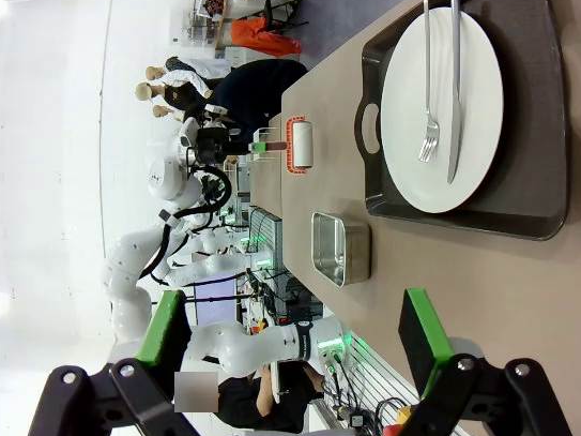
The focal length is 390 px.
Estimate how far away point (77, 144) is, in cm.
383.1
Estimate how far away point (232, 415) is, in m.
2.360
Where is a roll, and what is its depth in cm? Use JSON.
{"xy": [302, 130], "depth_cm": 87.2}
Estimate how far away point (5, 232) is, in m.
3.598
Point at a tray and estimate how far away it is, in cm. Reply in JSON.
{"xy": [520, 200], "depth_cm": 35.8}
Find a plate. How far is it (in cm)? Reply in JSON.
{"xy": [421, 181], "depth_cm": 50.8}
